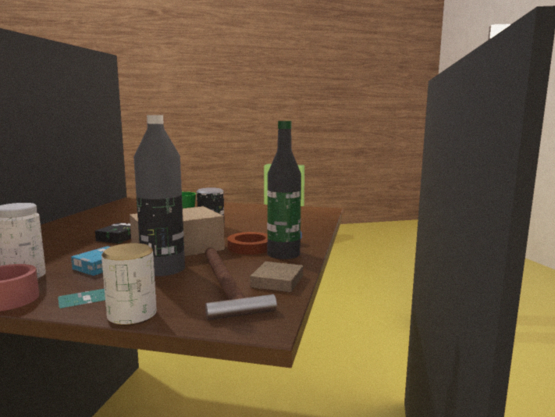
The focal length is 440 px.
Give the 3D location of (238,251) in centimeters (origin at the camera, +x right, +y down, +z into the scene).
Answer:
(-9.0, 10.0, 100.6)

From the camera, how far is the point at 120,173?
164.9cm

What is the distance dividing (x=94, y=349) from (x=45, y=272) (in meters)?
0.793

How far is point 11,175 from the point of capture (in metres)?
1.156

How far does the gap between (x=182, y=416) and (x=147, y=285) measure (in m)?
1.089

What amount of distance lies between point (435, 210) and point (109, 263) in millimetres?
771

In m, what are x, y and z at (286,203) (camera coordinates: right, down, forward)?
(0.020, -0.011, 0.943)

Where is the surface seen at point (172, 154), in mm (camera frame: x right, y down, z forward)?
(-200, -104, 839)

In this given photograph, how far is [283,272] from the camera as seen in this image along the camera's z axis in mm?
819

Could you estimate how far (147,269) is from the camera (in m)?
0.662

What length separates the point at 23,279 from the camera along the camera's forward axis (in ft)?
2.384

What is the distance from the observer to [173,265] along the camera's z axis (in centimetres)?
87.3

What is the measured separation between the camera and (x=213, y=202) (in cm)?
118.4

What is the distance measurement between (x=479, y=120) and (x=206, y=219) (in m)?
0.599

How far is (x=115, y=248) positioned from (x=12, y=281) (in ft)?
0.634

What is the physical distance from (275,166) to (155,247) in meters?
0.300

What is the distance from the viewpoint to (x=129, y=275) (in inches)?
25.31

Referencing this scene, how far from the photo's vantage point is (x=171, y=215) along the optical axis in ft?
2.796
